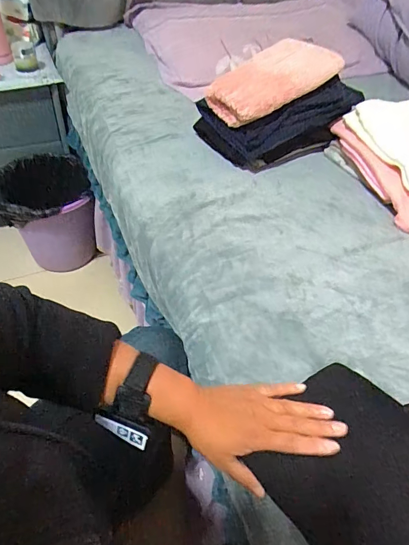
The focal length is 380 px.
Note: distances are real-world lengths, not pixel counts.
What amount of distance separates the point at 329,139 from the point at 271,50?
0.20m

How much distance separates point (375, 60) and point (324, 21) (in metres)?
0.23

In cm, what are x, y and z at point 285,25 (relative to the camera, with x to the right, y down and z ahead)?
(23.1, -71.4, 116.5)

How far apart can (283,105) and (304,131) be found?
0.08m

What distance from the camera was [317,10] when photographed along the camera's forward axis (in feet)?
3.87

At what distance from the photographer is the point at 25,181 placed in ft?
3.87

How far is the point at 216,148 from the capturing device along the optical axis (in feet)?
2.55

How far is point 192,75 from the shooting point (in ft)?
3.89

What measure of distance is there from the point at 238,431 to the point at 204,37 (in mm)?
1105

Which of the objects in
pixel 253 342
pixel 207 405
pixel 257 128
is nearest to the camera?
pixel 207 405

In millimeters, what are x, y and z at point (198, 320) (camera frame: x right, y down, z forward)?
(-8, 66, 523)

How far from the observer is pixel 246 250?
59.6 centimetres

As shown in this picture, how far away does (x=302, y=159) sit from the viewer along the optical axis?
2.608 feet

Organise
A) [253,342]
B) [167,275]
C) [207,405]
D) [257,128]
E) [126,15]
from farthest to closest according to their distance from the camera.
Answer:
[126,15] → [257,128] → [167,275] → [253,342] → [207,405]

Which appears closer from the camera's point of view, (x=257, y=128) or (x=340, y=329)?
(x=340, y=329)

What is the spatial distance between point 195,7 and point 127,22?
0.20 metres

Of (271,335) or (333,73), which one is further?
(333,73)

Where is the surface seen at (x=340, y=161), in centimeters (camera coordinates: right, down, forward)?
(26.6, -21.7, 78.4)

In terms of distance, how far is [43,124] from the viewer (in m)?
1.09

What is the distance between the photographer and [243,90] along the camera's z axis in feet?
2.22

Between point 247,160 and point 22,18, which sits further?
point 22,18

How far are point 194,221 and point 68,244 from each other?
671 millimetres

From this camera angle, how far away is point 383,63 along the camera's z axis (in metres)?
1.07
